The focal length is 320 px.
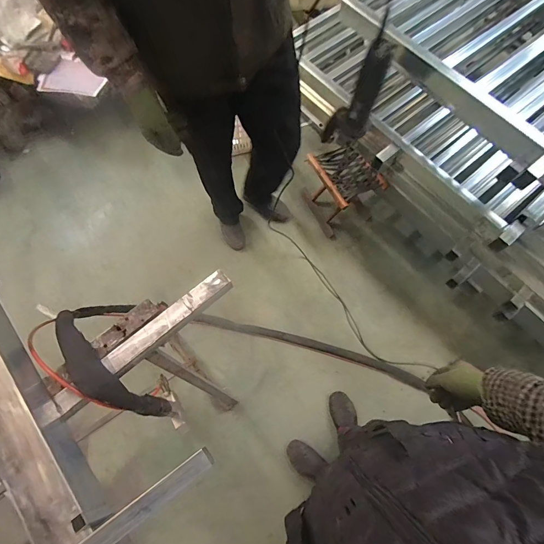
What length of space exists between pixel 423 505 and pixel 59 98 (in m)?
2.17

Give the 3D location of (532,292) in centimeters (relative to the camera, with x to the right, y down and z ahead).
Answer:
(93.0, 8.0, 116.9)

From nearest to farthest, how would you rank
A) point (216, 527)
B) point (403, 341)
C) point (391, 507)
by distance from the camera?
1. point (391, 507)
2. point (216, 527)
3. point (403, 341)

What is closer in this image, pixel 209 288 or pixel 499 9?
pixel 209 288

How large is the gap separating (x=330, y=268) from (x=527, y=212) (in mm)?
715

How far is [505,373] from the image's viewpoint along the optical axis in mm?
515

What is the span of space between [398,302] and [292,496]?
0.92 metres

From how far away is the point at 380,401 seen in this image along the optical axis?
1.32 meters

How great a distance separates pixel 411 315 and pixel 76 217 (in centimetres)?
159.1

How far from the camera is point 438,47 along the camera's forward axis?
1855mm

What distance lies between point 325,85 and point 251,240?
0.68 m

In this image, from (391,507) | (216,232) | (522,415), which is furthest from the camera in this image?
(216,232)

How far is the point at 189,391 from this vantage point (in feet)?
4.00

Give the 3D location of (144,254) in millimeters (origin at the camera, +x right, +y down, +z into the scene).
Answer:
(-597, -75, 1503)

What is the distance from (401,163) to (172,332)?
1.06 metres

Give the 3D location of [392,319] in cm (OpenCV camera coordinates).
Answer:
(51.7, 20.8, 138.3)

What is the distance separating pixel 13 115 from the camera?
1.63 metres

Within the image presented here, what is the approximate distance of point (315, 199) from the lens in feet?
5.20

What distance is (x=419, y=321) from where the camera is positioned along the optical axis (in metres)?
1.43

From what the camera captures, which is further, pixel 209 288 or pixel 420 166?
pixel 420 166

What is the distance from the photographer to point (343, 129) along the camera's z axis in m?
0.82

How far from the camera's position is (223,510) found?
1.09 metres
